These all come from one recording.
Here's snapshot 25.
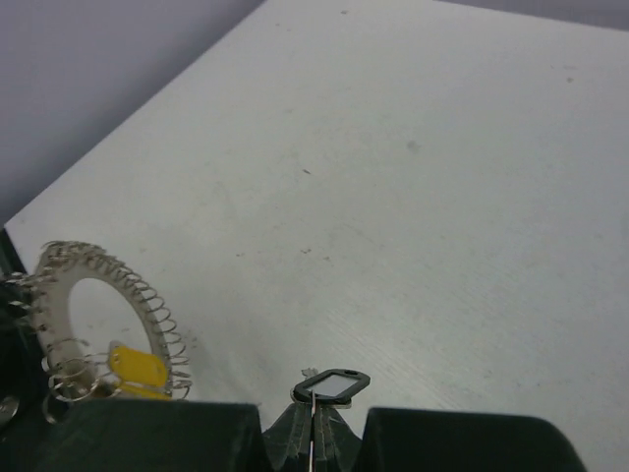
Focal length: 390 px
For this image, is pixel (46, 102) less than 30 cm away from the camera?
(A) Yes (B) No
(B)

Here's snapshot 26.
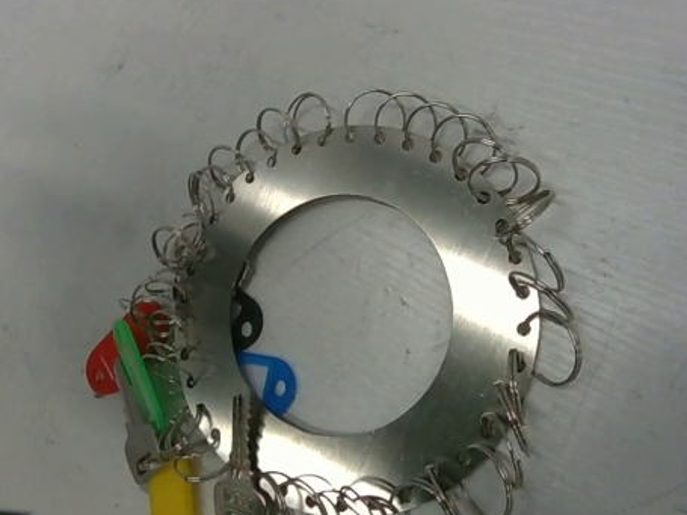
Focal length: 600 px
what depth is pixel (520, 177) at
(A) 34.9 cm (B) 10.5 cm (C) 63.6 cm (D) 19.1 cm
(D)

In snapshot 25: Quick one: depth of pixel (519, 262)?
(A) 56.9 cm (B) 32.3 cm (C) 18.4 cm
(B)

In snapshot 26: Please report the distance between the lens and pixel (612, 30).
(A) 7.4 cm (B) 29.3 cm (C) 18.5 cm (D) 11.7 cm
(C)

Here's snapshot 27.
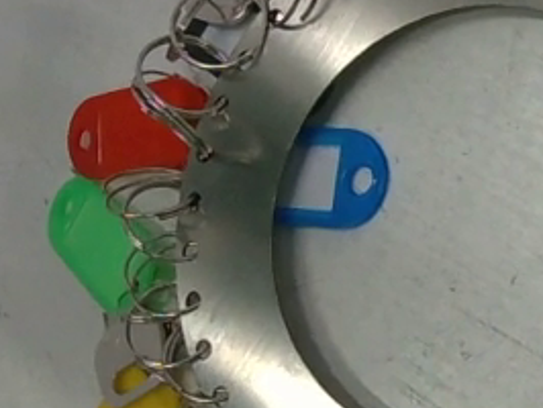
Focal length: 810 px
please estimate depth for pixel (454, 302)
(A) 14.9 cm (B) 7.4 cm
(A)

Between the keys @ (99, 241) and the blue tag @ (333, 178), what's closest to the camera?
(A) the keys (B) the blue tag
(B)

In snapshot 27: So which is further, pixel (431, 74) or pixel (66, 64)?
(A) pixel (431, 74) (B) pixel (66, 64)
(B)

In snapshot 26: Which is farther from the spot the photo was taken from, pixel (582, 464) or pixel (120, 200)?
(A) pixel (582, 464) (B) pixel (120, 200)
(B)

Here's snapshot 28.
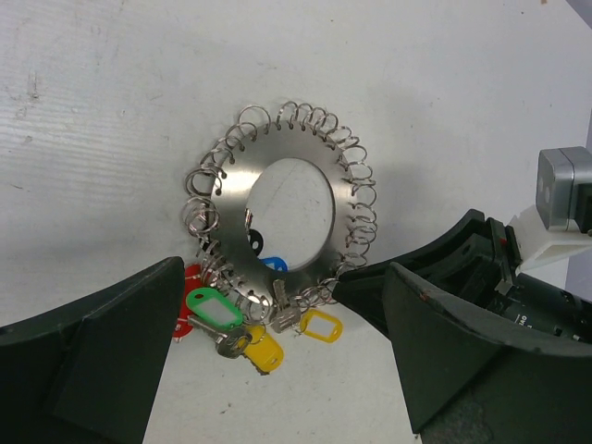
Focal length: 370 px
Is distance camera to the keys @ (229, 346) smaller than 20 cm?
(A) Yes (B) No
(B)

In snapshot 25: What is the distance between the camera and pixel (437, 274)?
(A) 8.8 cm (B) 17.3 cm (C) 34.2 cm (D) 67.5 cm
(C)

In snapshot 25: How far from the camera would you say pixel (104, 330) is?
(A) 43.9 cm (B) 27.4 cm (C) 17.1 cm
(A)

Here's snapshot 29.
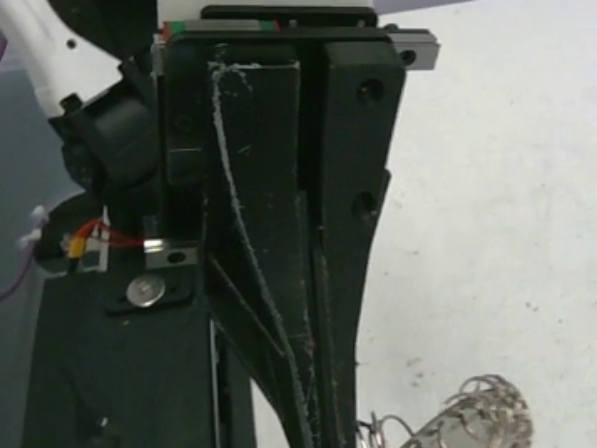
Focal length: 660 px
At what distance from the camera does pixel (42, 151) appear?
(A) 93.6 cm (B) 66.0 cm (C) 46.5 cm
(B)

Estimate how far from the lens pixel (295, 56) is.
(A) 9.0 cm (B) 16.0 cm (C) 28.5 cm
(B)

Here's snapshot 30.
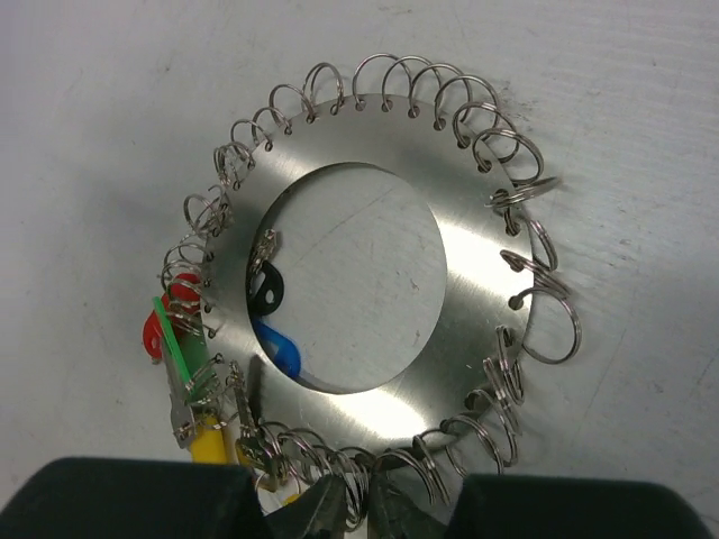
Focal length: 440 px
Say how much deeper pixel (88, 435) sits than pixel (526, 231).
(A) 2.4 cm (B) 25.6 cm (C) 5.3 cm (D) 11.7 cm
(D)

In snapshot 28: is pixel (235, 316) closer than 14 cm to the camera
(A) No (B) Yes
(A)

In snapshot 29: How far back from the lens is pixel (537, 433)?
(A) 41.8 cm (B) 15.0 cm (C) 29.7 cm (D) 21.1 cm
(A)

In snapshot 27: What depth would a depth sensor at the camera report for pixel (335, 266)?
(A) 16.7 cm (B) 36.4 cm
(A)

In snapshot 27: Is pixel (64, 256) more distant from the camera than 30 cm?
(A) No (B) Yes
(A)

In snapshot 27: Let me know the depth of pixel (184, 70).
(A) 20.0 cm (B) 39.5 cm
(A)

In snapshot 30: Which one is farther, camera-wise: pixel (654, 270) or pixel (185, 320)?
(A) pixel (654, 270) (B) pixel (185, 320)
(B)

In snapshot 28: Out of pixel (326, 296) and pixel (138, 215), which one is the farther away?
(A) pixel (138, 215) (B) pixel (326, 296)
(B)

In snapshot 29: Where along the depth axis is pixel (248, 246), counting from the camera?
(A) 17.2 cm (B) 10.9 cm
(A)

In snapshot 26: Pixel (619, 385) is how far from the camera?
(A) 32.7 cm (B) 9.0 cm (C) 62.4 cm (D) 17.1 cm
(D)

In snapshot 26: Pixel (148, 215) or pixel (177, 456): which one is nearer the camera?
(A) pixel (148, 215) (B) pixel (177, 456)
(B)

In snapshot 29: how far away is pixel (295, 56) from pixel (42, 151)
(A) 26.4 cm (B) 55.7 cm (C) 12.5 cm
(B)

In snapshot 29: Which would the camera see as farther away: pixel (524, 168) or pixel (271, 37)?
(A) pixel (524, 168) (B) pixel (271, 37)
(A)

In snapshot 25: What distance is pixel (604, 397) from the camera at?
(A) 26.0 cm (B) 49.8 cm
(A)

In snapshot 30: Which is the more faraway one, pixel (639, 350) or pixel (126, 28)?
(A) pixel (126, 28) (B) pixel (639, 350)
(A)

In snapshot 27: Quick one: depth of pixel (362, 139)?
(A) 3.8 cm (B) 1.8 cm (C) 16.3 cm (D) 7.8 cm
(C)

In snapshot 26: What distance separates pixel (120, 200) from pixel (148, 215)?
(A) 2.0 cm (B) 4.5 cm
(A)

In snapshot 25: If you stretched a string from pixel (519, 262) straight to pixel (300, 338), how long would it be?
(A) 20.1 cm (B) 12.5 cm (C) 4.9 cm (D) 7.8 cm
(A)

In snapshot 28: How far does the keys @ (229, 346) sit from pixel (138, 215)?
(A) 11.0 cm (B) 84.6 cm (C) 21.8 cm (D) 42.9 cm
(A)

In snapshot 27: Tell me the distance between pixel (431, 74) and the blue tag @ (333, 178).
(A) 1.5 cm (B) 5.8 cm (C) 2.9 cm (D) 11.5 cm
(C)

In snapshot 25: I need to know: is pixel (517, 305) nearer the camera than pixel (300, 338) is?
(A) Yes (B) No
(A)

